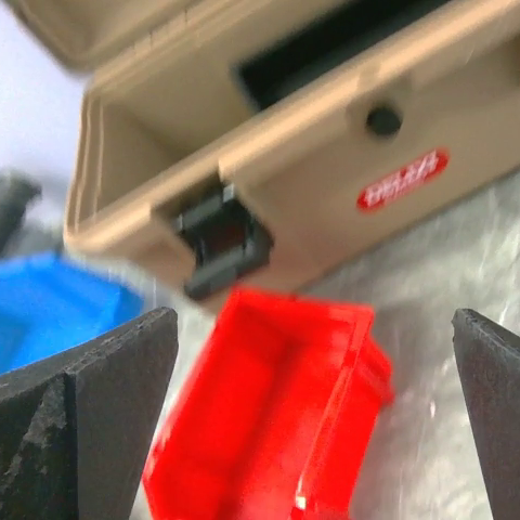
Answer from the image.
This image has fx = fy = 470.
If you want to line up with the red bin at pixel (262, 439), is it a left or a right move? Left
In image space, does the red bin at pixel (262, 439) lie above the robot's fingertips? No
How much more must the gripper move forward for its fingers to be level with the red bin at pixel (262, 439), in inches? 1.8in
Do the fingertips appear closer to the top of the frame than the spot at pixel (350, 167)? No
